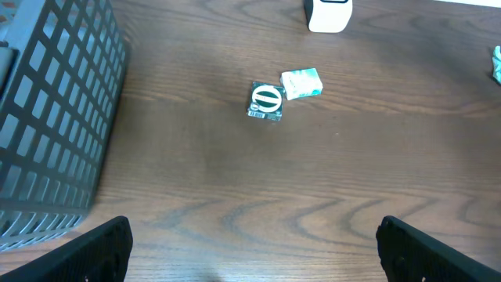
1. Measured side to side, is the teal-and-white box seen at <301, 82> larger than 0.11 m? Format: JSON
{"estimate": false}
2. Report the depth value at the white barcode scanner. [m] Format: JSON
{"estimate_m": 0.537}
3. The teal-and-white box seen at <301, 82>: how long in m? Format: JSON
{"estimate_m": 0.076}
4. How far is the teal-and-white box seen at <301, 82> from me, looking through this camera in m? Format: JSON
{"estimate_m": 0.493}
